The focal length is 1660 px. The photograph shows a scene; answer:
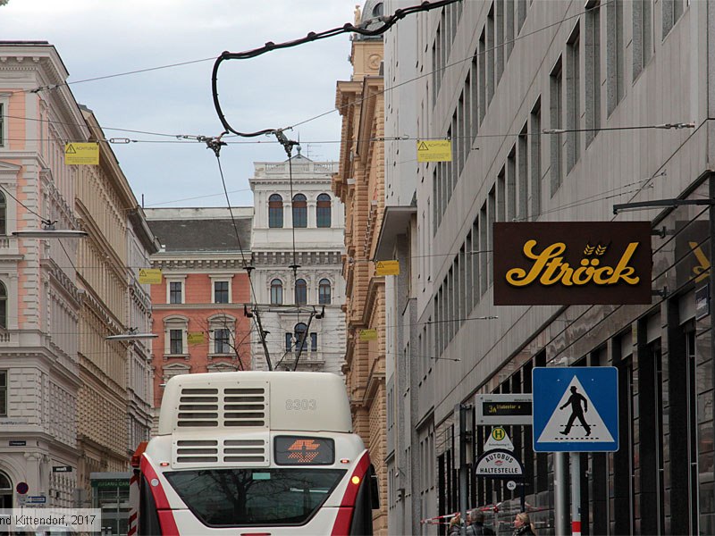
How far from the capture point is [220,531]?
18.3 meters

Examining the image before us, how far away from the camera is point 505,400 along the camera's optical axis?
65.9ft

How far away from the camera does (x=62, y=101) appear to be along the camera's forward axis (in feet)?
245

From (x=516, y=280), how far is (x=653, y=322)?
1.53 m

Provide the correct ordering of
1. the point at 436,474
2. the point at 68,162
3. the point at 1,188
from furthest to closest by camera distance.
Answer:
the point at 1,188
the point at 436,474
the point at 68,162

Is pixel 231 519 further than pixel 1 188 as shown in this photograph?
No

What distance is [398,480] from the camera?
209 ft

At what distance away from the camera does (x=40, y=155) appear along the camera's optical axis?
71.5m

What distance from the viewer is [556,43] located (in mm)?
22906

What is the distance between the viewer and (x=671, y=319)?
15.8 meters

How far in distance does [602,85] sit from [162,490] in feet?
22.6

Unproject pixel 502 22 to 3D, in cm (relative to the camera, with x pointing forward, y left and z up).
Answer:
(2964, -260, 439)

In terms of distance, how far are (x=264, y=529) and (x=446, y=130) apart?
25.0 m

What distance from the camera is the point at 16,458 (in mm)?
70313

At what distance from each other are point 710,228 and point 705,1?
1.93m

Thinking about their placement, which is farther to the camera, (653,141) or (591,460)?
(591,460)

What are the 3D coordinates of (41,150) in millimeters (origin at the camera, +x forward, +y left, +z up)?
(71875, 13716, 5102)

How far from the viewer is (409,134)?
59.3 m

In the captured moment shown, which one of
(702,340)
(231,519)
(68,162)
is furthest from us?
(68,162)

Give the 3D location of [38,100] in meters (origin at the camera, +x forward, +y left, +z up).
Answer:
(70.56, 13.58, 7.14)

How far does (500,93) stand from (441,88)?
14.0 metres

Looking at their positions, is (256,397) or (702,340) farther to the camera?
(256,397)

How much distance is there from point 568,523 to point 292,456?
5726 mm
